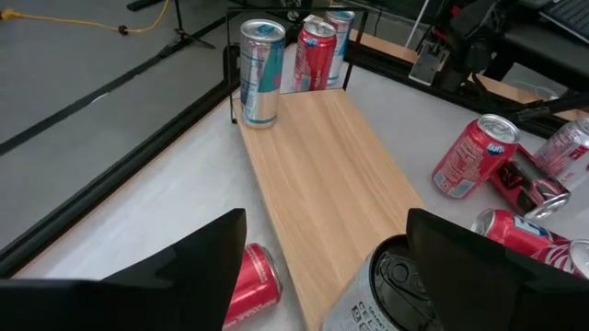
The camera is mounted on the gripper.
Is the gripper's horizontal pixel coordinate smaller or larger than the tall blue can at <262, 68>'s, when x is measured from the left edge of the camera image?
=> Larger.
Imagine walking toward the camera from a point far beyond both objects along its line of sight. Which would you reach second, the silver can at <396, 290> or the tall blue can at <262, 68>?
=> The silver can.
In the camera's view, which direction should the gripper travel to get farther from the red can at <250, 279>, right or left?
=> Right.
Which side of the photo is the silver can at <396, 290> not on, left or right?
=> Left.
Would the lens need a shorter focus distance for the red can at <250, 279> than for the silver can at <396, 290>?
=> No.
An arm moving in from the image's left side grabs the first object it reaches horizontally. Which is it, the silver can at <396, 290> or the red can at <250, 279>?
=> The red can.
